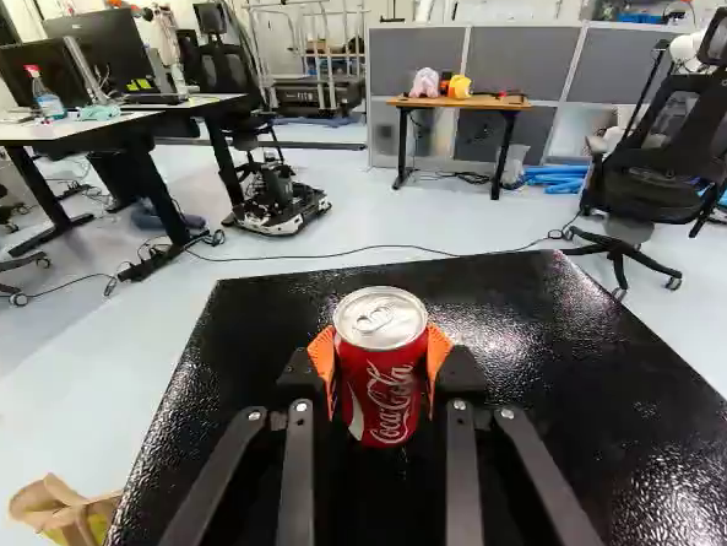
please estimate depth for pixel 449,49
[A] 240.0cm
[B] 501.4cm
A
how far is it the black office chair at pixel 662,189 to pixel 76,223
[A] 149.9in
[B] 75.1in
A
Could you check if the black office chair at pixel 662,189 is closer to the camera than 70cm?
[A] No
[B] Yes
A
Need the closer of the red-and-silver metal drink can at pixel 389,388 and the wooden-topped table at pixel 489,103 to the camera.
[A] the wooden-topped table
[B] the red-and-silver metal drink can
B
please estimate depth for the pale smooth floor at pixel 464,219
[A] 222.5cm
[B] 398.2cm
A
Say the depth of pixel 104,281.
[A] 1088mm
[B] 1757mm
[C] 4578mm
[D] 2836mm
B
